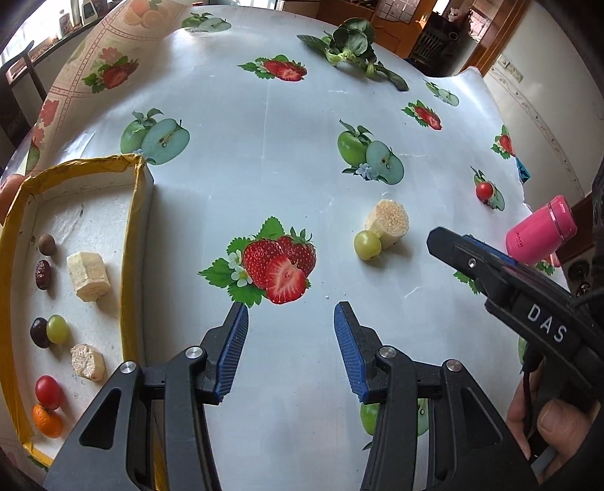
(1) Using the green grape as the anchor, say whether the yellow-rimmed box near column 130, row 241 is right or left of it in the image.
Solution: left
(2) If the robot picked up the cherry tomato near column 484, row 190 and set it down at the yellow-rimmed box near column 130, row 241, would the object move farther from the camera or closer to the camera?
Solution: closer
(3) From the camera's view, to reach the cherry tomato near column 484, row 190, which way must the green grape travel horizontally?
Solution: right
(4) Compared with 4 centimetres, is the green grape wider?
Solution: no
